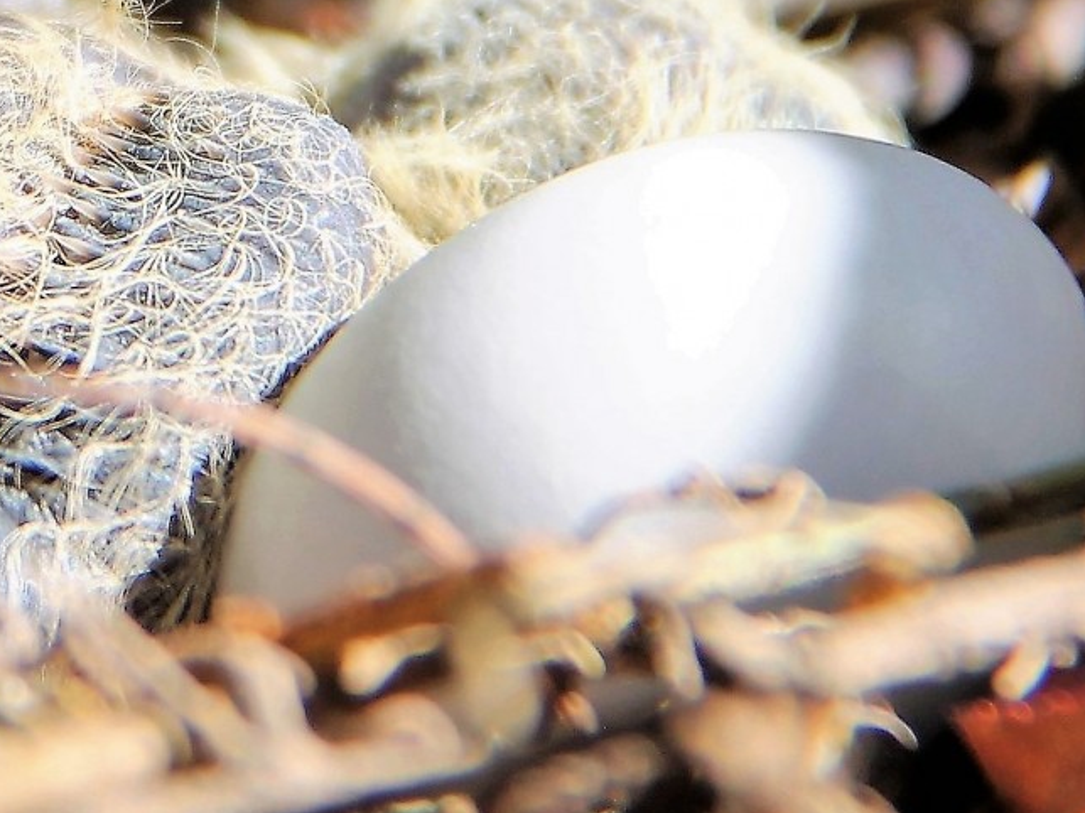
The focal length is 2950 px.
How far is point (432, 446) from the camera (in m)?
0.098
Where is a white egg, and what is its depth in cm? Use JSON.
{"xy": [689, 351], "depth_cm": 9.8}
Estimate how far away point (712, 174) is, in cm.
10.3
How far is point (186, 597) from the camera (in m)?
0.111
